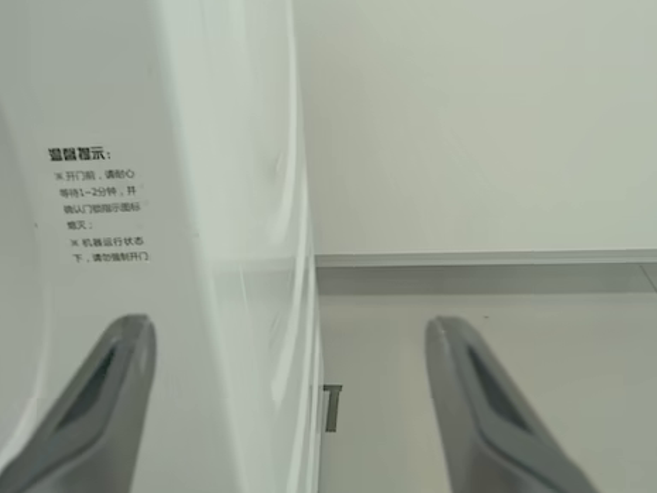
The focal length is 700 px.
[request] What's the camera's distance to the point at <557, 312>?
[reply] 36.9 in.
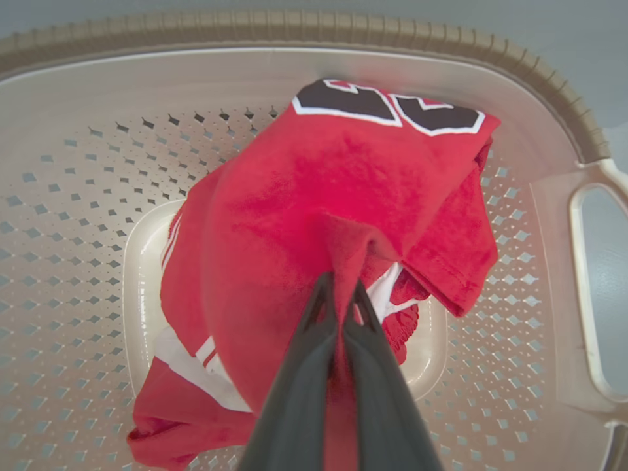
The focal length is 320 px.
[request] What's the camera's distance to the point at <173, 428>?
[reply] 7.7 in.
